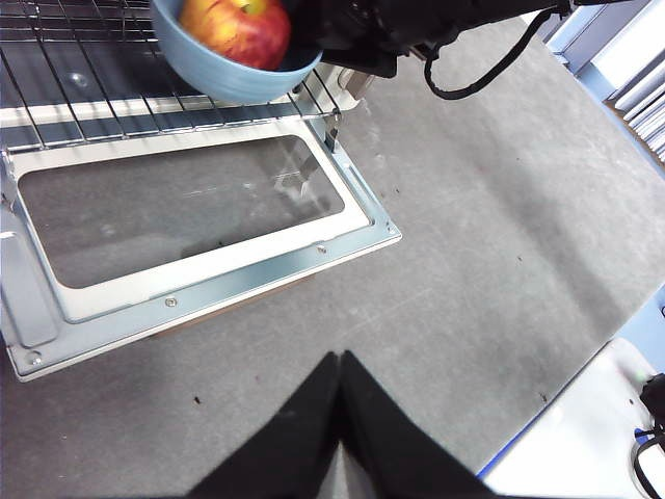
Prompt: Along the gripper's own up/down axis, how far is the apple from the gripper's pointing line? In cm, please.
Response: up 9.6

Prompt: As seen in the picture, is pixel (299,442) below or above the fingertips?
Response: below

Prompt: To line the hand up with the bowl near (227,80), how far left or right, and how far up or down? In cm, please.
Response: left 7.6; up 6.6

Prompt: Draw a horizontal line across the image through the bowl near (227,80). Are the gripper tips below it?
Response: yes

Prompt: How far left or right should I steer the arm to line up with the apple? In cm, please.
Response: left 6.2

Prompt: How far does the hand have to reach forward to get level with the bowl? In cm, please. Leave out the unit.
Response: 22.6

